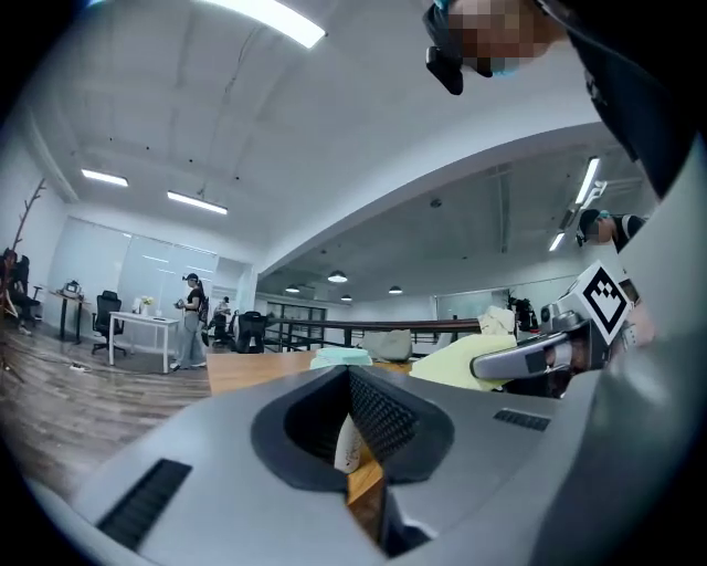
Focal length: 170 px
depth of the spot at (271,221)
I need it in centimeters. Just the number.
408.2
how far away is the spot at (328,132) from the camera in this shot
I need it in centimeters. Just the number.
199.1
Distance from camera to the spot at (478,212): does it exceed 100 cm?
Yes
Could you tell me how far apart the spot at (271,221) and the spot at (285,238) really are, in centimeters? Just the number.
146.8
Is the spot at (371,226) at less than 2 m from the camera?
No
